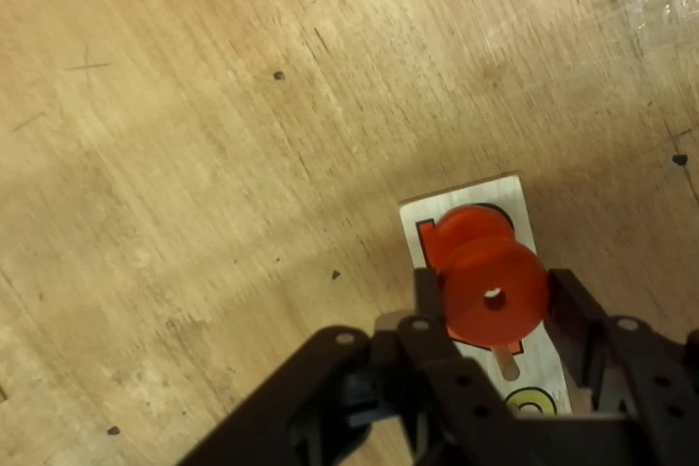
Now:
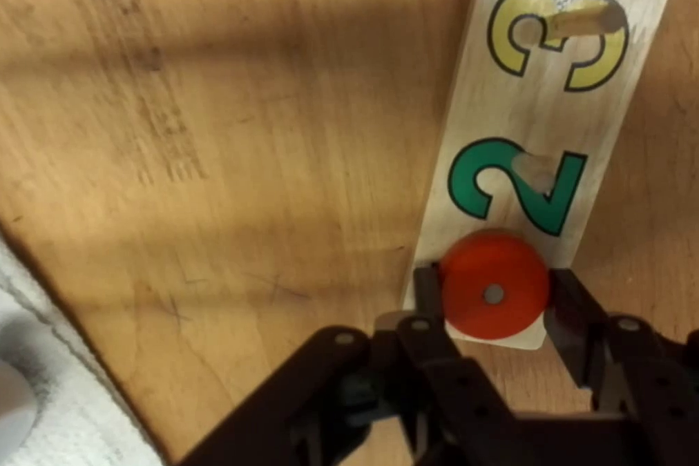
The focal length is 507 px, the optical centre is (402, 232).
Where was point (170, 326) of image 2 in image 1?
out of view
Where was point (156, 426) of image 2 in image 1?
out of view
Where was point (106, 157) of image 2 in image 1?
out of view
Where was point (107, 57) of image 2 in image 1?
out of view
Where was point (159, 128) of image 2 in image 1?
out of view
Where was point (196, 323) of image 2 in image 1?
out of view
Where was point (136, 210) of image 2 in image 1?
out of view
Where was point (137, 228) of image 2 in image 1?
out of view
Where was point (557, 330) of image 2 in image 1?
on the gripper
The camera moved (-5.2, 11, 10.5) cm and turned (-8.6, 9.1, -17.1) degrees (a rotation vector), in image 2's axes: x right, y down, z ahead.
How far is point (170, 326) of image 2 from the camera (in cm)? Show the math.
Match in image 1: out of view, so can't triangulate
Depth by eye ~ 18.8 cm
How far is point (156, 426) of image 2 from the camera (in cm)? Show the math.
Match in image 1: out of view, so can't triangulate
Depth by eye ~ 20.3 cm
